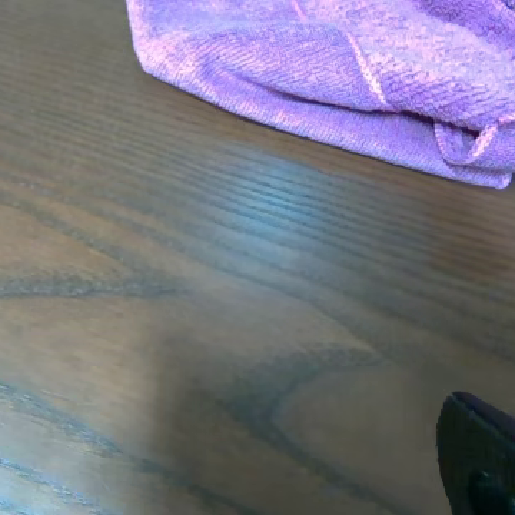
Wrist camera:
From where the fingers are now, what move reaches the purple microfibre cloth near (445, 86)? Give all three directions.
1) left: 0.096 m, down: 0.056 m, forward: 0.130 m
2) left: 0.096 m, up: 0.056 m, forward: 0.130 m
3) right: 0.096 m, down: 0.056 m, forward: 0.130 m
4) right: 0.096 m, up: 0.056 m, forward: 0.130 m
4) right: 0.096 m, up: 0.056 m, forward: 0.130 m
